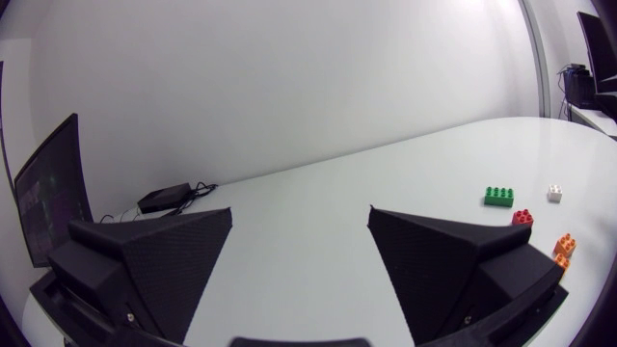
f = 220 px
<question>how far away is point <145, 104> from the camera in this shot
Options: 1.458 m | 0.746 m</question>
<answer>0.746 m</answer>
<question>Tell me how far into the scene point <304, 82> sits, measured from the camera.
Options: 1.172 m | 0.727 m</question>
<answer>0.727 m</answer>
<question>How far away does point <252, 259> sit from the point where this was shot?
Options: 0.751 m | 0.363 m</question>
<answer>0.363 m</answer>
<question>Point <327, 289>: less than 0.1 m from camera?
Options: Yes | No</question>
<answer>No</answer>
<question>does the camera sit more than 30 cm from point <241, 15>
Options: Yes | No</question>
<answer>Yes</answer>
